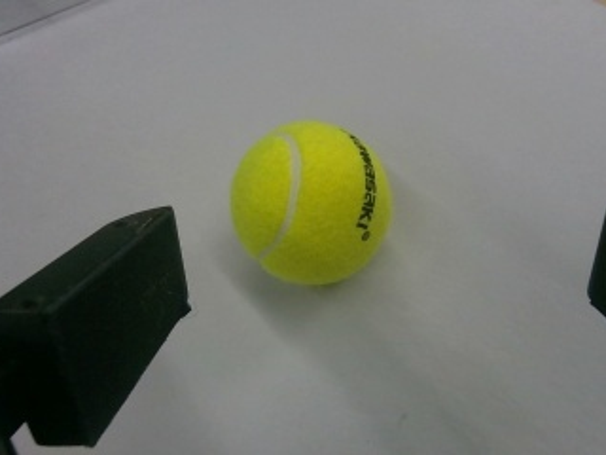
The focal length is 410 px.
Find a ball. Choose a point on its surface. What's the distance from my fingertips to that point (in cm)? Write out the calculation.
Where the fingertips would meet: pixel (389, 251), depth ≈ 11.2 cm
Ball: pixel (311, 201), depth ≈ 14.5 cm
Ahead = object depth − fingertip depth = 14.5 − 11.2 = 3.3 cm
Right of the fingertips ≈ -2.5 cm
Down from the fingertips ≈ -1.5 cm
Total distance = √(ahead² + right² + down²) = √(3.3² + (-2.5)² + (-1.5)²) = 4.4 cm
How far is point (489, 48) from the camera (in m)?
0.294
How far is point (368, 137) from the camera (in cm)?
24.4
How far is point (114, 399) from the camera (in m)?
0.067
